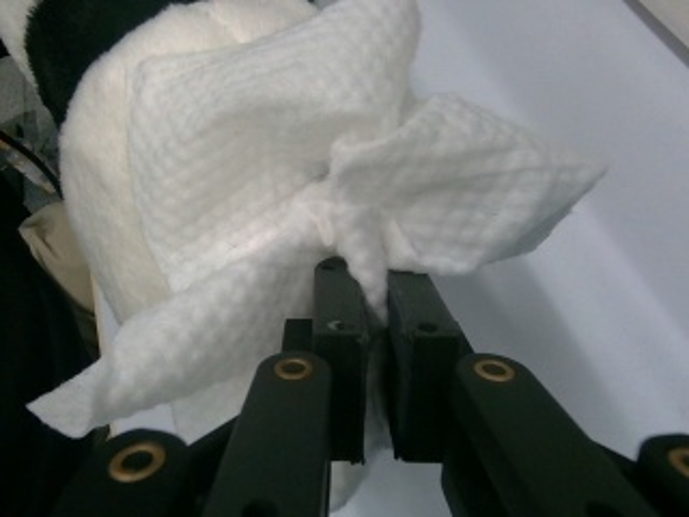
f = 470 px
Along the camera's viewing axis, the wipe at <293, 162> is 102 millimeters out.
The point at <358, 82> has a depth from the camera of 96 millimeters.
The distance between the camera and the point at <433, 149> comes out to 93 millimeters.
